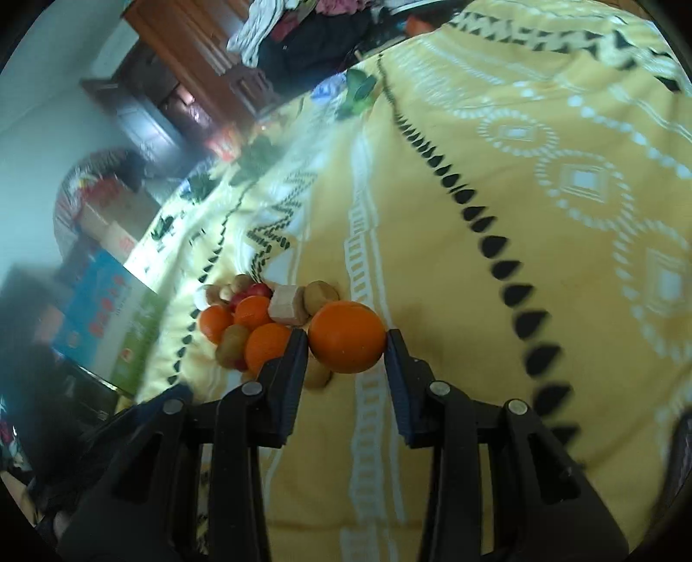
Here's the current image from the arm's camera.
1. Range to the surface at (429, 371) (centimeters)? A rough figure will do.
That's 9 cm.
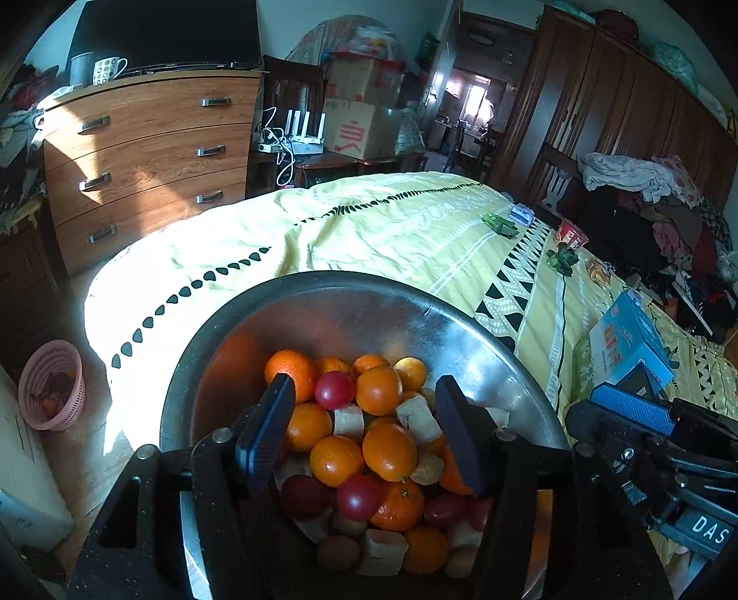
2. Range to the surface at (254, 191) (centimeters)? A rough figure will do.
That's 114 cm.
